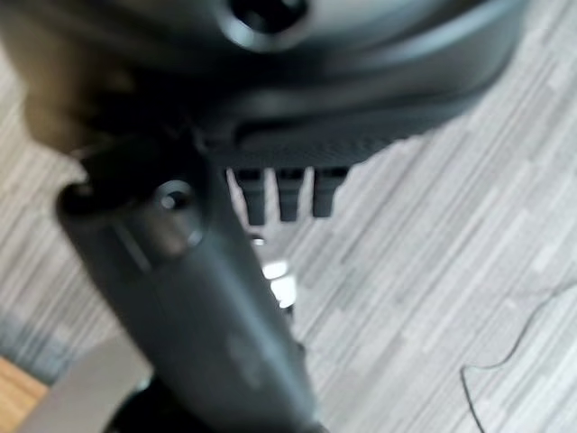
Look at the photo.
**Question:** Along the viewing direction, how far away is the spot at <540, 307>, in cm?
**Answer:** Looks like 73.6 centimetres.

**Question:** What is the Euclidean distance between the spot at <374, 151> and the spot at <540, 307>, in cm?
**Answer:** roughly 96.7 centimetres

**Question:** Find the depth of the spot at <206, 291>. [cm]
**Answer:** Somewhere near 7.4 centimetres.

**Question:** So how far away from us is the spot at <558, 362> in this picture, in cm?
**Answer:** Somewhere near 75.7 centimetres.

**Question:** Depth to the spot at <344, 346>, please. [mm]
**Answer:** It's about 713 millimetres away.

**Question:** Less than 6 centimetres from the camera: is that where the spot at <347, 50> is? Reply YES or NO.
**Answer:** YES

